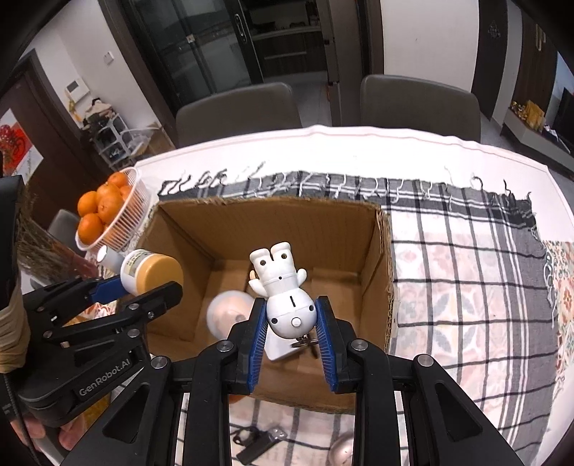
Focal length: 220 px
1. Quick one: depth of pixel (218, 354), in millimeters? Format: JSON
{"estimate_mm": 74}
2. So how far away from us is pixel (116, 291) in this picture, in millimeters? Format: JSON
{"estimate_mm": 134}
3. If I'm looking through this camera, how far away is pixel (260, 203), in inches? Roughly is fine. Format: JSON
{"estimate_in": 7}
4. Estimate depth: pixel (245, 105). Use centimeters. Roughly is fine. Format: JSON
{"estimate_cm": 48}
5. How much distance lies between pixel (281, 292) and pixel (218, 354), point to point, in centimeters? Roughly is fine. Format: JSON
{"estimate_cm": 5}
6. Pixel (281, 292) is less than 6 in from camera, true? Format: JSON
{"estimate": true}
